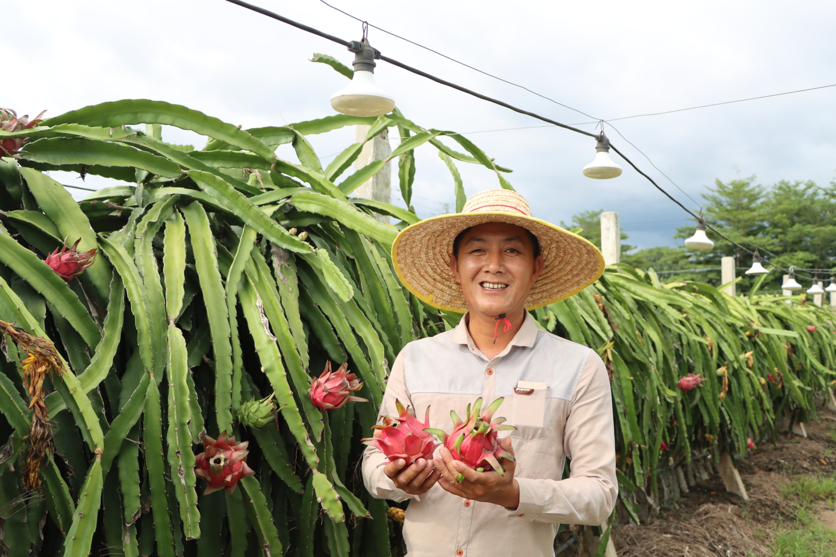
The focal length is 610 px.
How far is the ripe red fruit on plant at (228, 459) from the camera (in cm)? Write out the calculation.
Endpoints: (224, 431), (224, 488)
Real span: about 11.8 cm
Span in the image = 488 - 431 = 57 px
Distance from the camera = focal length * real span / span in the image = 610 * 11.8 / 57 = 126.3 cm
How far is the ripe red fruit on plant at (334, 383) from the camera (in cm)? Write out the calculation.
Endpoints: (309, 399), (367, 399)
Real span: about 13.2 cm
Span in the image = 367 - 309 = 58 px
Distance from the camera = focal length * real span / span in the image = 610 * 13.2 / 58 = 138.8 cm
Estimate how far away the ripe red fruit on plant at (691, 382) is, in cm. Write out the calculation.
Endpoints: (679, 387), (701, 375)
Real span: about 14.6 cm
Span in the image = sqrt((701 - 679)^2 + (387 - 375)^2) = 25 px
Distance from the camera = focal length * real span / span in the image = 610 * 14.6 / 25 = 356.2 cm
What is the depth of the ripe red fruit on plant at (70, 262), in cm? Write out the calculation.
Endpoints: (60, 277), (96, 248)
Real span: about 9.6 cm
Span in the image = sqrt((96 - 60)^2 + (277 - 248)^2) = 46 px
Distance from the camera = focal length * real span / span in the image = 610 * 9.6 / 46 = 127.3 cm
